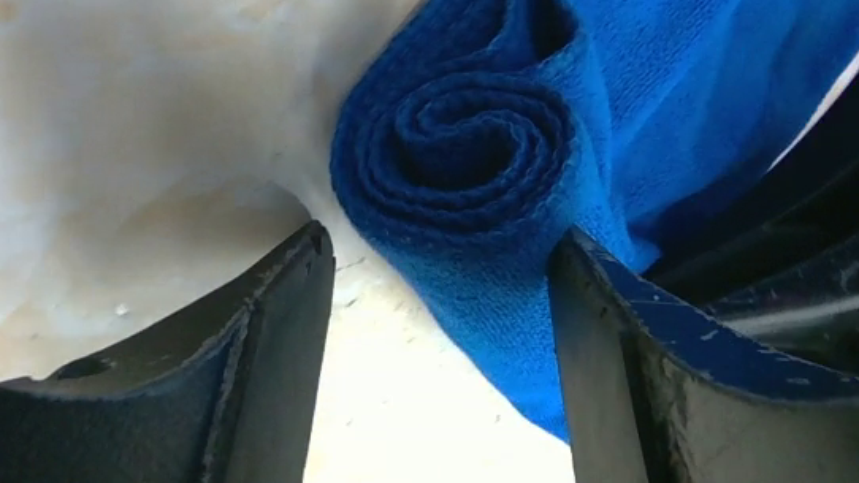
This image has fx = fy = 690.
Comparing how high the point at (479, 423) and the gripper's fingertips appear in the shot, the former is lower.
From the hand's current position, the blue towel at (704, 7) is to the right.
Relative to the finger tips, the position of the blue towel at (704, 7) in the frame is higher.
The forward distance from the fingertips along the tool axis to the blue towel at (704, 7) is 0.06 meters.
